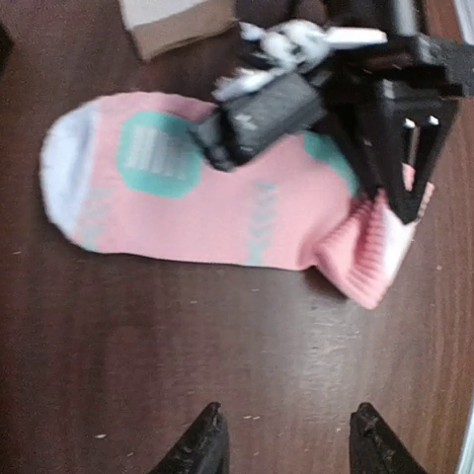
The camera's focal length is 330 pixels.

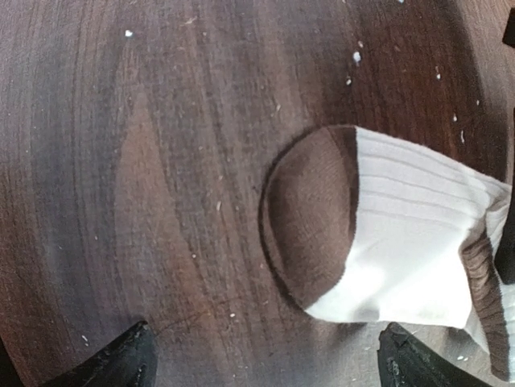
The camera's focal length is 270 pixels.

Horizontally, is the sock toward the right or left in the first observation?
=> left
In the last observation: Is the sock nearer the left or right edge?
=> right
